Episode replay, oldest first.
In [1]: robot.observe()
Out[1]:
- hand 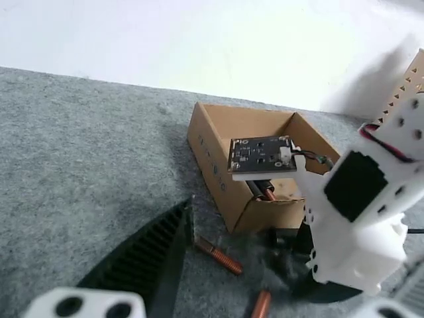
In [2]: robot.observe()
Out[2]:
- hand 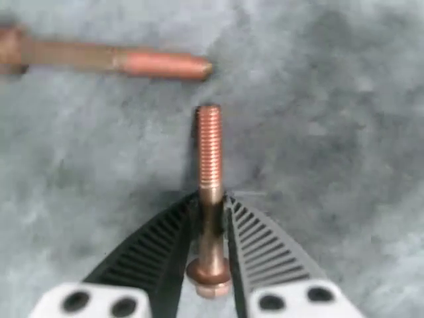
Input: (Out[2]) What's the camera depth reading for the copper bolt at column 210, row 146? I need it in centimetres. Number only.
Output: 11.6
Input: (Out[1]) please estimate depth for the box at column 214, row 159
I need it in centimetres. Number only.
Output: 29.8
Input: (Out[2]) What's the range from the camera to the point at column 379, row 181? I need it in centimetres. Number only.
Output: 11.8
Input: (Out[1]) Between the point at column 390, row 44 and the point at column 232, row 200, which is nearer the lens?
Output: point at column 232, row 200
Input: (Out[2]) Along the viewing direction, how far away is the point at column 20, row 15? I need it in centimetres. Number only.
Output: 11.0
